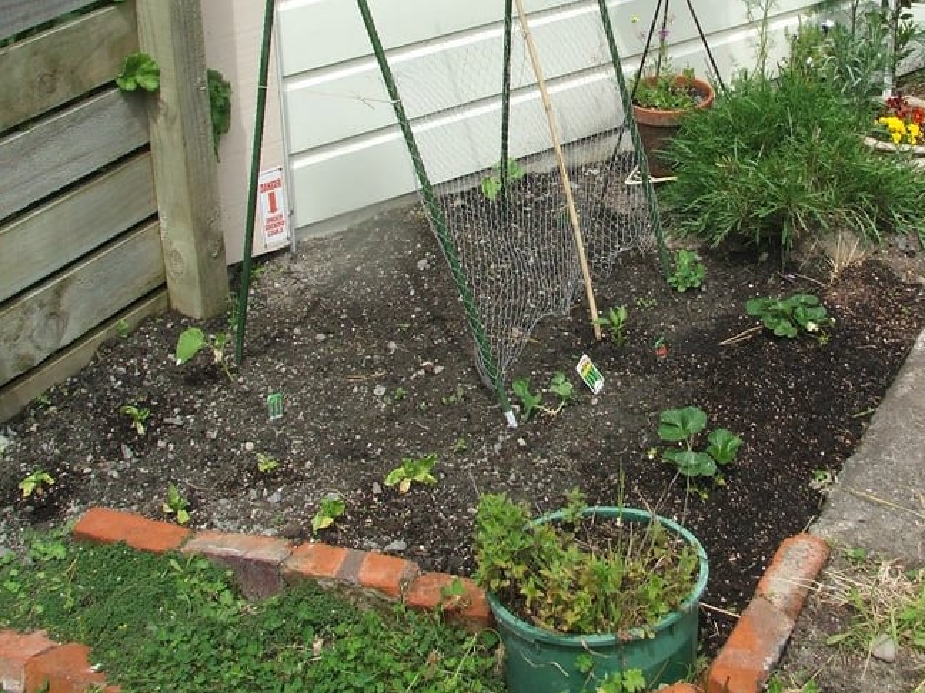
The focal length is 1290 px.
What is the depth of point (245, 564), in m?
3.38
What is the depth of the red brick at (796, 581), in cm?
331.2
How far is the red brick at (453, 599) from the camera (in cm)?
319.7
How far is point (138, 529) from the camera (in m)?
3.49
